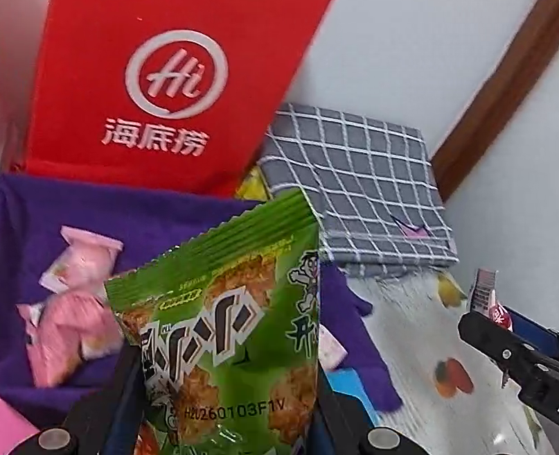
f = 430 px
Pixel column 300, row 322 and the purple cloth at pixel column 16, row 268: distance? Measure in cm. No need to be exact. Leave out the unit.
29
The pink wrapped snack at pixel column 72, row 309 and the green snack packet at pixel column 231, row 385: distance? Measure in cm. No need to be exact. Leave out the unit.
19
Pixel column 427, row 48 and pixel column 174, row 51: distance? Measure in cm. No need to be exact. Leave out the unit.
42
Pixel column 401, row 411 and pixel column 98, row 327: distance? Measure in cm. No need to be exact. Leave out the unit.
30
